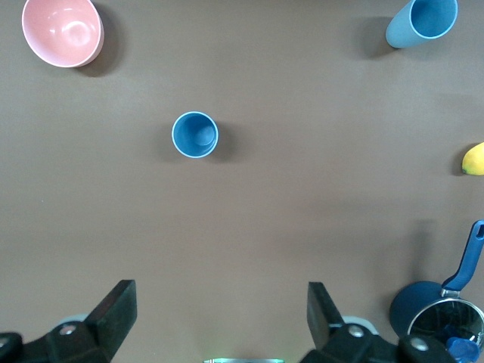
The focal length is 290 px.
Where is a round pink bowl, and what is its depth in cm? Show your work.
Pixel: (63, 29)
Edge pixels: (23, 33), (103, 33)
Span in the image = 103 - 23 = 80 px
Actual span ~ 14.1 cm
Depth = focal length * actual span / span in the image = 290 * 14.1 / 80 = 51.1 cm
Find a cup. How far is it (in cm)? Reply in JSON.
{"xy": [424, 20], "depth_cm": 54.0}
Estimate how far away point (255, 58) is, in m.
0.574
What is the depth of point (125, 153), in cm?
60.6
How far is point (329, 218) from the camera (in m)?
0.638
